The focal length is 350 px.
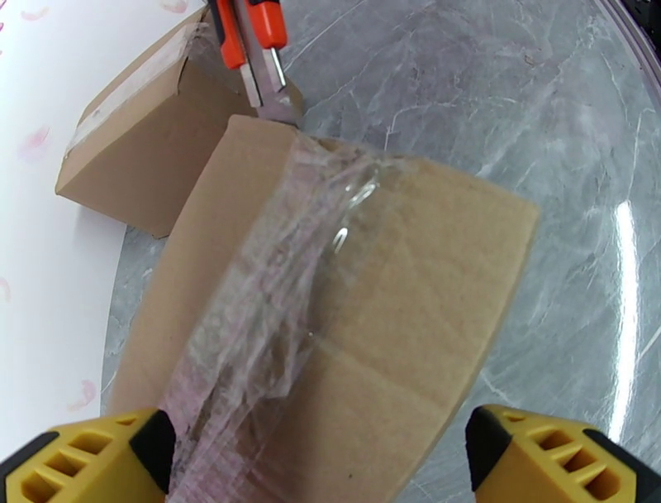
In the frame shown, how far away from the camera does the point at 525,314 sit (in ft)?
0.689

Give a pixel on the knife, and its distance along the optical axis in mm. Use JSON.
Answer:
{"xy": [257, 50], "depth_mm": 117}

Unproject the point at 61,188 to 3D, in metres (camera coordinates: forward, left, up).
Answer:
(0.276, 0.274, 0.074)

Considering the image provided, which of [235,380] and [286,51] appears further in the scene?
[286,51]

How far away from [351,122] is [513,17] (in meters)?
0.239

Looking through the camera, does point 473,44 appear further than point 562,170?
Yes

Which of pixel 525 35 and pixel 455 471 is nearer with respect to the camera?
pixel 455 471

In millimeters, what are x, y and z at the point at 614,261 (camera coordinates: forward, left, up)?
(183, -215, -2)

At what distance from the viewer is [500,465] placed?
2.70 inches

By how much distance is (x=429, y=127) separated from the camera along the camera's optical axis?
0.928 ft

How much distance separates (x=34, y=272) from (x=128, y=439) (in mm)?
438

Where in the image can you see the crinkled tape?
(273,314)

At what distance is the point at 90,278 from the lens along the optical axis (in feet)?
1.387

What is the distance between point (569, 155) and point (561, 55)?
127 millimetres

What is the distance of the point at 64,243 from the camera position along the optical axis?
15.08 inches

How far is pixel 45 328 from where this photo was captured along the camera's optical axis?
351 millimetres

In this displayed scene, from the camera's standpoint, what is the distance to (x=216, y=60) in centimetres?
22.6

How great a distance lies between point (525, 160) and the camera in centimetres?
23.5

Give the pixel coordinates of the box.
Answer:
(372, 314)

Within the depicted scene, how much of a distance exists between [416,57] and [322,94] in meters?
0.113
